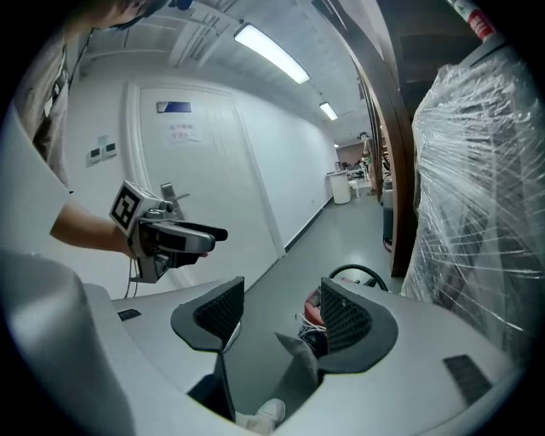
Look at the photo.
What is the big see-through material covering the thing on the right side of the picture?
Clear plastic wrap
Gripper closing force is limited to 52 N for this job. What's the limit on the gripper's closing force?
The closing force is limited to 52 N.
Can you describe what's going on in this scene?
A fisheye view looks down an indoor corridor with white walls, a grey floor and ceiling lights, with dark gripper jaws in the foreground. On the left, a person holds a handheld device with a black-and-white square marker on it. A bulky item covered in clear plastic wrap stands on the right.
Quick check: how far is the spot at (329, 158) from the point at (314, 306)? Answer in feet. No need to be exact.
approx. 13 feet
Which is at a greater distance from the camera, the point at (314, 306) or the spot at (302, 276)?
the spot at (302, 276)
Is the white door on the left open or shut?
The white door is shut.
